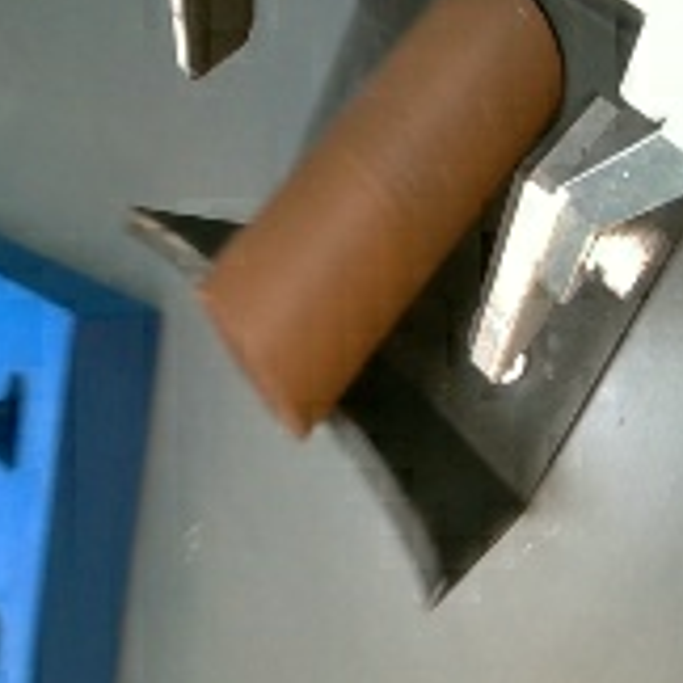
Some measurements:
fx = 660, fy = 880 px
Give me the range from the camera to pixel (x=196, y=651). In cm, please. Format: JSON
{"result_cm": 28.5}
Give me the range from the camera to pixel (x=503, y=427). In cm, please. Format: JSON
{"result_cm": 20.9}
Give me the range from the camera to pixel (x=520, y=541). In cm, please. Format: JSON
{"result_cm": 21.5}
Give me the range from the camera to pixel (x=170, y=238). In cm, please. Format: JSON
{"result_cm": 19.6}
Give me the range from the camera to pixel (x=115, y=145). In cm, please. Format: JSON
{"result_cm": 30.1}
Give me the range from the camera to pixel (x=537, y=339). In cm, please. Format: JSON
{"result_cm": 20.3}
